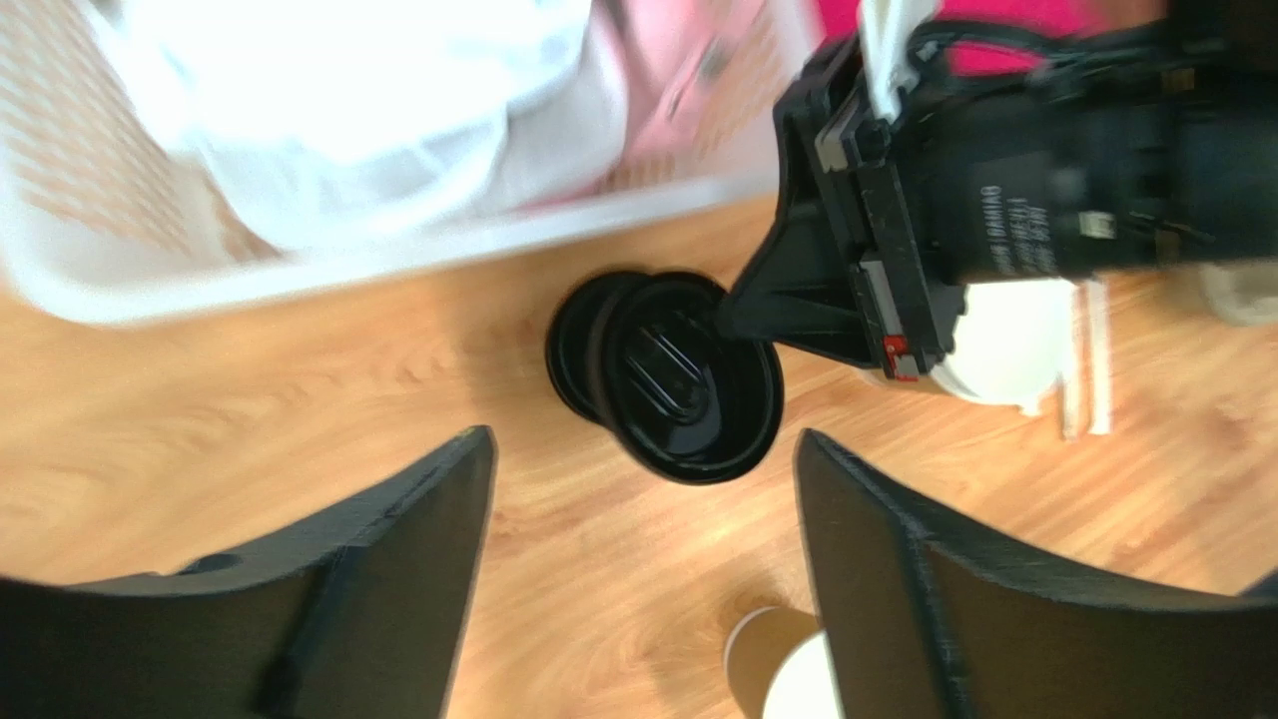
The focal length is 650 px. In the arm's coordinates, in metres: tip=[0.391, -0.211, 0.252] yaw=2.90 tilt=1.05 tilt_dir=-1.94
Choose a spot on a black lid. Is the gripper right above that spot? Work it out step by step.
Black lid: pixel (687, 376)
Where the gripper would land: (556, 462)
Gap right in the image ~ 0.047 m
Gap up in the image ~ 0.036 m
Image right, in the arm's axes = (cos(yaw), sin(yaw)) = (cos(2.90), sin(2.90)) = (-0.971, 0.239)
Image up, in the arm's axes = (-sin(yaw), cos(yaw)) = (-0.239, -0.971)
Move = gap right * image right + gap up * image up = 0.047 * (-0.971, 0.239) + 0.036 * (-0.239, -0.971) = (-0.054, -0.024) m
Goal = tip + move = (0.391, -0.211) + (-0.054, -0.024) = (0.337, -0.235) m
Distance to move = sqrt((-0.054)**2 + (-0.024)**2) = 0.059 m
Lined up (within 0.02 m)? 0.059 >= 0.02, so no
